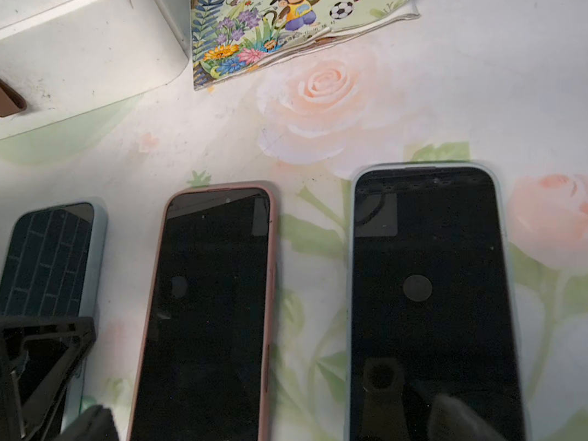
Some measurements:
- Euclidean distance to the pink-cased phone near (234, 186) from fingertips: 15cm
